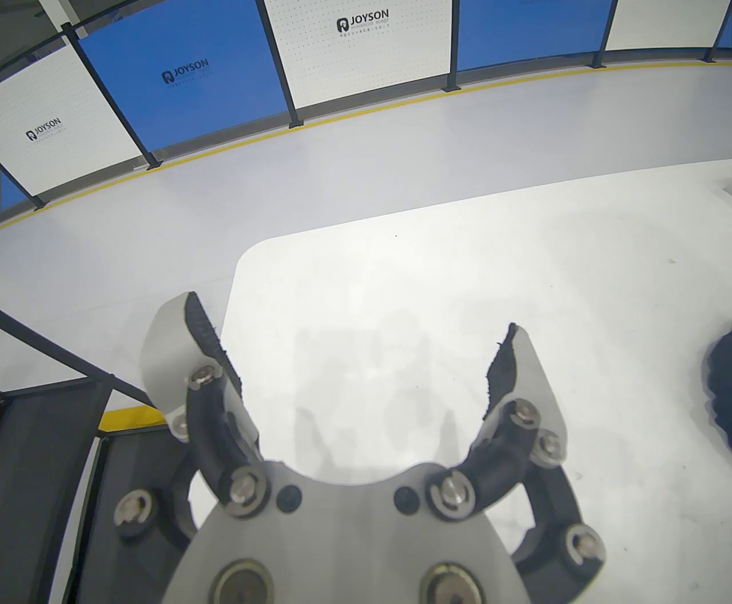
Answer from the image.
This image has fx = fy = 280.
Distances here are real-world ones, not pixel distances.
The spot at pixel (214, 193) and the spot at pixel (70, 295) are 4.4 feet apart.
Between the spot at pixel (314, 136) and the spot at pixel (70, 295), the nearer to the camera turns out to be the spot at pixel (70, 295).
A string stretched from the spot at pixel (430, 113) to the spot at pixel (593, 188) would measure 9.1 feet.
Along the camera's viewing axis, the spot at pixel (430, 113) is 8.3 feet out.
The depth of the spot at pixel (465, 145) is 6.7 feet.
